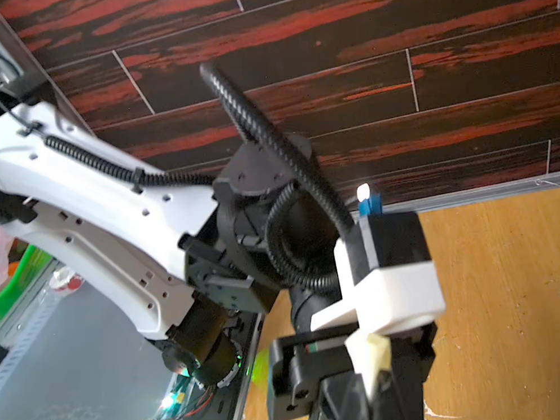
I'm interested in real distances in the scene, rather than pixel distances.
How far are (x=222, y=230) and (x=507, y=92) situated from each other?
53.5 centimetres

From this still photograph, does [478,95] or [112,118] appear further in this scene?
[112,118]

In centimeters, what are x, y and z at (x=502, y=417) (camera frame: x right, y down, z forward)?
(25.7, 22.6, 41.2)

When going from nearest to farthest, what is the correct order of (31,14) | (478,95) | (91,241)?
(91,241) → (478,95) → (31,14)

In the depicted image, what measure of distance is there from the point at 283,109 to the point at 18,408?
0.62 meters

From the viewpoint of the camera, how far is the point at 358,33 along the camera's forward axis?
1.818ft

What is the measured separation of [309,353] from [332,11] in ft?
1.59

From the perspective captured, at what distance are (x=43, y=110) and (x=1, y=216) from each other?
96 millimetres

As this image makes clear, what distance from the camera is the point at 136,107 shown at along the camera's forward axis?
0.73 metres

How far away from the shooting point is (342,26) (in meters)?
0.55

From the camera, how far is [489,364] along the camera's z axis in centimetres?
45.2

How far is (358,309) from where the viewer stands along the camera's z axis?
0.548 ft

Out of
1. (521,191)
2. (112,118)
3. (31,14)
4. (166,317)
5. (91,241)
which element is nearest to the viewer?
(91,241)

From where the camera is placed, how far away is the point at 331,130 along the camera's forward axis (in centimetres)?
67.9

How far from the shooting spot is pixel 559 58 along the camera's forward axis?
0.50 meters

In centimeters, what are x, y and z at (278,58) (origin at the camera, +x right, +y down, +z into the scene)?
(0.2, -23.0, 61.3)

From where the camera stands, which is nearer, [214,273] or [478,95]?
[214,273]

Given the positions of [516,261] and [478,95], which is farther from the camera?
[478,95]

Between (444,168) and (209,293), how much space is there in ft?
1.73

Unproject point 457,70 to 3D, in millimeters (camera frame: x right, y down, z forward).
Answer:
(288, -213, 555)

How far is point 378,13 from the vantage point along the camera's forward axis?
0.53 m

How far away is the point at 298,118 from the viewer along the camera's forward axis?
2.228 ft

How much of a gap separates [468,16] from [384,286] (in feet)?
1.69
